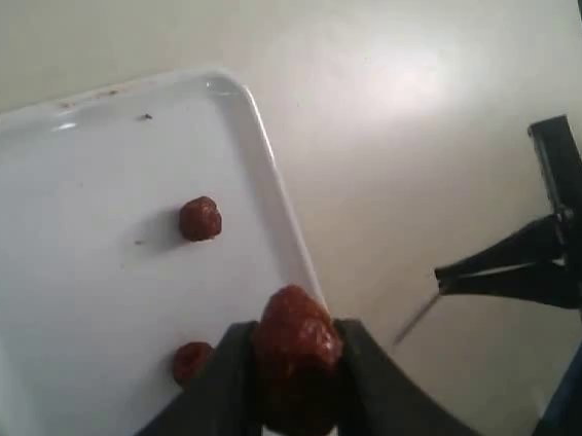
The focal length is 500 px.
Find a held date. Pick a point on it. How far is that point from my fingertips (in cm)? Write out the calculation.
Where the fingertips would meet: at (294, 358), depth ~ 12.0 cm
Held date: at (295, 365), depth ~ 10.0 cm
Ahead = object depth - fingertip depth = 10.0 - 12.0 = -2.0 cm
Right of the fingertips ~ 0.0 cm
Down from the fingertips ~ -0.4 cm
Straight-line distance = sqrt(ahead**2 + right**2 + down**2) = sqrt((-2.0)**2 + 0.0**2 + (-0.4)**2) = 2.0 cm
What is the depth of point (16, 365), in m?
0.228
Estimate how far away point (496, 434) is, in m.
0.518
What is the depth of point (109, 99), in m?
0.256
